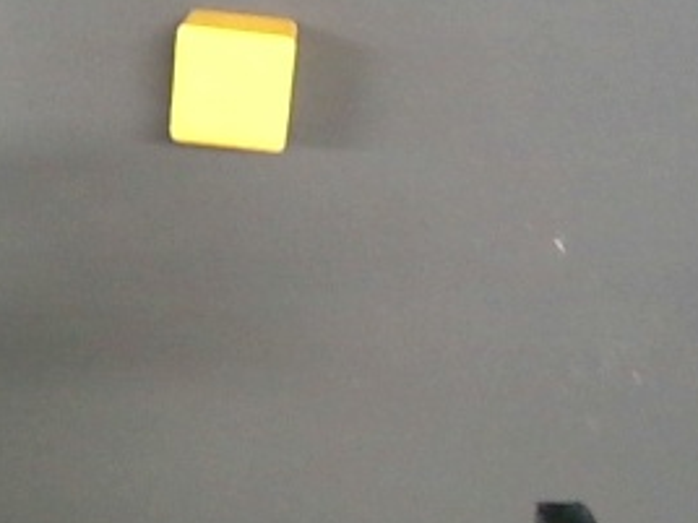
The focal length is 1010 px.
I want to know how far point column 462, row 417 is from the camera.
about 0.540 m
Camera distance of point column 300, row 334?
about 0.520 m
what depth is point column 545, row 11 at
about 0.468 m
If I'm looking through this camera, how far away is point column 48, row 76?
about 0.467 m
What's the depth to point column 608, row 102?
about 0.484 m
